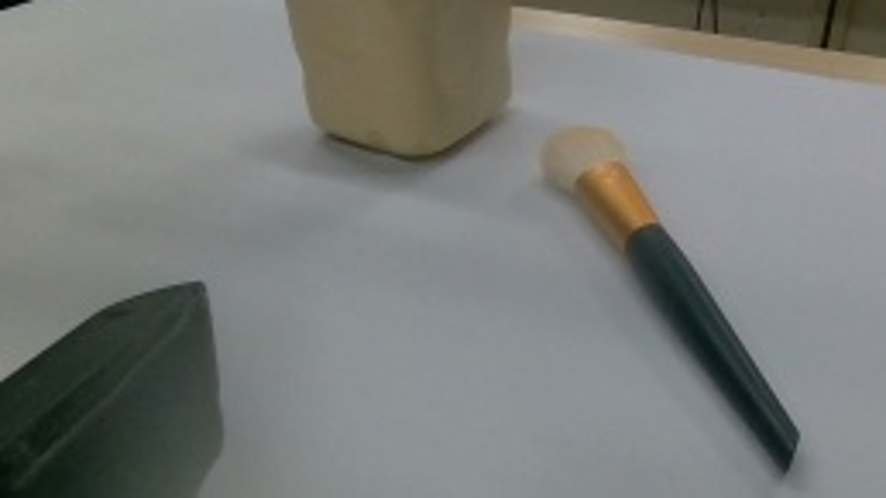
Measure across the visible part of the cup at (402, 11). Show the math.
True span ≈ 9.8 cm
Edges: (288, 17), (511, 6)
Apparent span = √((511 - 288)² + (17 - 6)²) = 223 px
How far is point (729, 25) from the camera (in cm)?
149.9
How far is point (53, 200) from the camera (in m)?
0.327
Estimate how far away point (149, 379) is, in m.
0.074
